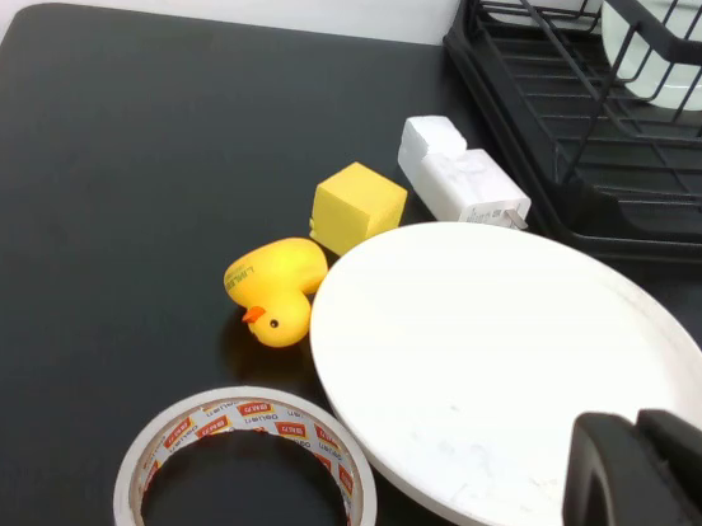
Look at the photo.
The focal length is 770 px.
(1) Depth to the surface at x=402, y=405, please. Measure in inches. Use a full sentence.
Solution: The surface at x=402, y=405 has a depth from the camera of 13.4 inches.
(2) Say the depth of the surface at x=510, y=8. Measure in inches. Use a full sentence.
Solution: Relative to the camera, the surface at x=510, y=8 sits at a depth of 26.5 inches.
(3) What's the range from the camera to the surface at x=658, y=375, in inches? Use a full sentence.
Solution: Measured from the camera, the surface at x=658, y=375 is 14.9 inches away.
(4) Estimate how far from the lens the surface at x=473, y=22 is. Measure in inches. Use a full sentence.
Solution: The image puts the surface at x=473, y=22 at a depth of 25.3 inches.
(5) Who's closer to the camera, the surface at x=312, y=294 or the surface at x=458, y=31? Use a full sentence.
Solution: For the surface at x=312, y=294 versus the surface at x=458, y=31, closer to the camera is the surface at x=312, y=294.
(6) what depth is the surface at x=210, y=43 at
Measure in inches. Use a full sentence.
Solution: The distance between the lens and the surface at x=210, y=43 is 23.4 inches.
